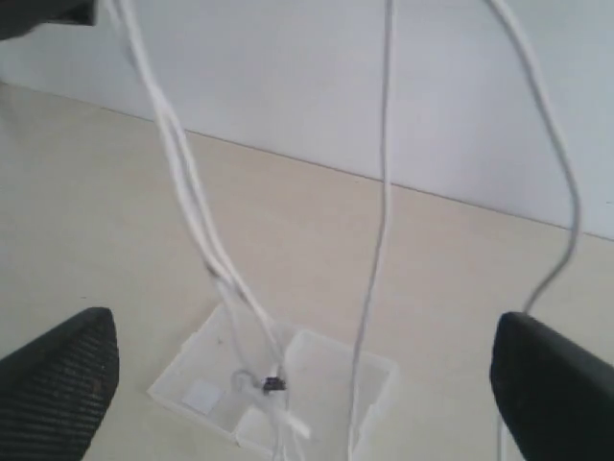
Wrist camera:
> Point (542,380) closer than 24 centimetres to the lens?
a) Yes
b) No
a
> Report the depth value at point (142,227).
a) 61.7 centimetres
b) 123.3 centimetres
a
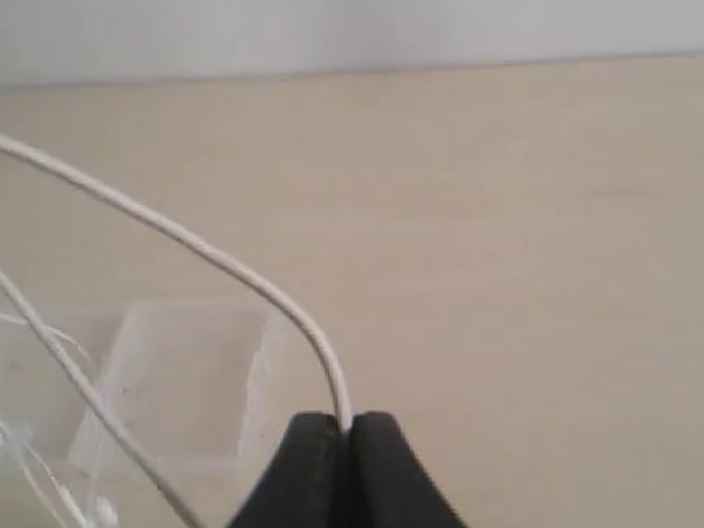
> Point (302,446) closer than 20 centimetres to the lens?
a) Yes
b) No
a
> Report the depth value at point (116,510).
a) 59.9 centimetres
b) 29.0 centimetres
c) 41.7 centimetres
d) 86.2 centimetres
c
